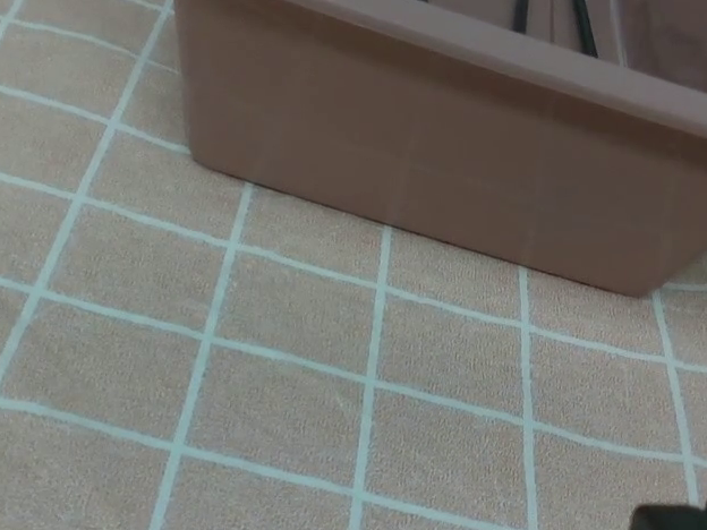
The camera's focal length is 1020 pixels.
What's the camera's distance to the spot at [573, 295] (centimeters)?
34cm.
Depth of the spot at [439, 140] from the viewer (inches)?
12in.
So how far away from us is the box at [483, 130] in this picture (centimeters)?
29cm.
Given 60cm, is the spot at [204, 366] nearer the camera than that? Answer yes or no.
Yes.
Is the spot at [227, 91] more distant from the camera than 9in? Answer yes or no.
Yes.
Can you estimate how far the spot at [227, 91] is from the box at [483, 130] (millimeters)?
73mm.
